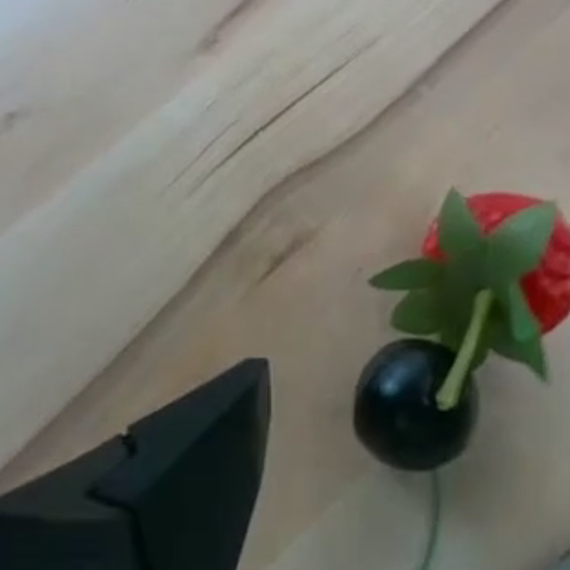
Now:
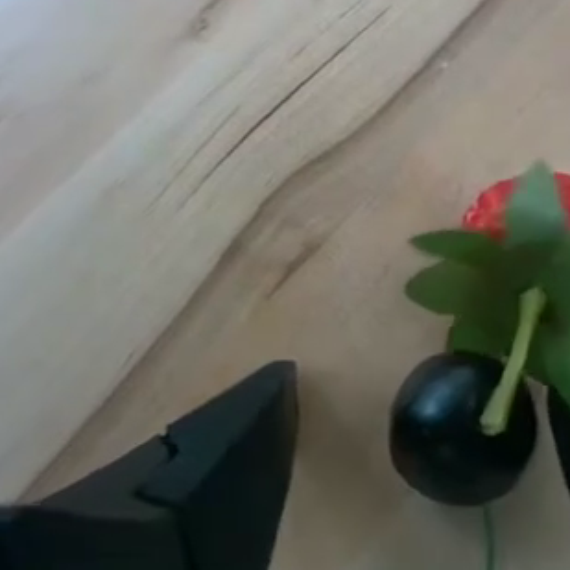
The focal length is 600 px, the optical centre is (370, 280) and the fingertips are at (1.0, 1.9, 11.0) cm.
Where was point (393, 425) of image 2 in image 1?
[357, 400]
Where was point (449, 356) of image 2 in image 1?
[407, 342]
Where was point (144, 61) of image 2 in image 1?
[161, 69]
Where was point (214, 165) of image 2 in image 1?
[219, 163]
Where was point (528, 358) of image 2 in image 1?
[478, 347]
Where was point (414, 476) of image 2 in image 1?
[374, 446]
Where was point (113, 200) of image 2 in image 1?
[125, 189]
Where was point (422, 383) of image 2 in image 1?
[384, 364]
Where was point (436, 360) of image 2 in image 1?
[396, 345]
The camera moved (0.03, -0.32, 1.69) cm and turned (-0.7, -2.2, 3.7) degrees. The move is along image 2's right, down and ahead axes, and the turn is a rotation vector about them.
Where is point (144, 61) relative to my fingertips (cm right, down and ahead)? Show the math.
Match in image 1: (161, 69)
Lens distortion: small
With the camera's turn undone = (161, 69) rotated by (0.7, 2.2, -3.7) degrees = (172, 77)
Disparity in x = 172 − 144 = 28 px
Pixels from centre = 172 − 370 = -198 px
Depth = (focal length × move right − pixels from centre × move ahead) / disparity = (600 × 0.03 − (-198) × 1.69) / 28 = (18 − (-334.62)) / 28 = 352.62 / 28 = 12.6 cm
Right of the camera = (x − centre x) × depth / focal length = (144 − 370) × 12.6 / 600 = -4.7 cm
Down from the camera = (y − centre y) × depth / focal length = (61 − 280) × 12.6 / 600 = -4.6 cm
Offset = (right, down, depth) − fingertips = (-4.7, -4.6, 12.6) − (1.0, 1.9, 11.0) = (-5.7, -6.5, 1.6) cm
Would the fingertips close on that exact spot? no
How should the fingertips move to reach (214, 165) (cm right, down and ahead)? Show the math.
Match in image 1: (219, 163)
Lens distortion: small
With the camera's turn undone = (219, 163) rotated by (0.7, 2.2, -3.7) degrees = (236, 166)
Disparity in x = 236 − 214 = 22 px
Pixels from centre = 236 − 370 = -134 px
Depth = (focal length × move right − pixels from centre × move ahead) / disparity = (600 × 0.03 − (-134) × 1.69) / 22 = (18 − (-226.46)) / 22 = 244.46 / 22 = 11.1 cm
Right of the camera = (x − centre x) × depth / focal length = (214 − 370) × 11.1 / 600 = -2.9 cm
Down from the camera = (y − centre y) × depth / focal length = (165 − 280) × 11.1 / 600 = -2.1 cm
Offset = (right, down, depth) − fingertips = (-2.9, -2.1, 11.1) − (1.0, 1.9, 11.0) = (-3.9, -4.0, 0.1) cm
Would the fingertips close on that exact spot? no
